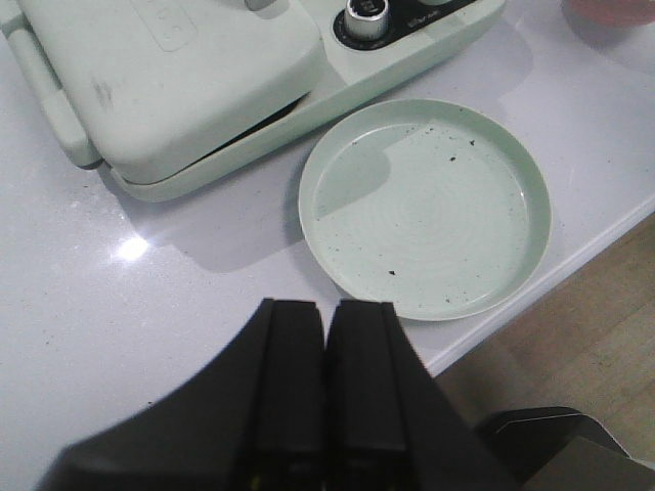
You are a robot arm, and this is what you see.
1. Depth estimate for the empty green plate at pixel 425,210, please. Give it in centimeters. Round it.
38 cm
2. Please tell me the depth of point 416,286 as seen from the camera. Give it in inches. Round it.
14 in
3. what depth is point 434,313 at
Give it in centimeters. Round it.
35 cm
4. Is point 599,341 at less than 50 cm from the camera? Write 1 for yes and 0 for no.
0
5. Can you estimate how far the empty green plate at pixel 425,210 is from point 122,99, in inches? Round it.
9 in
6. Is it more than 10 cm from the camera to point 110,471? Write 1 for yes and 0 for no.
0
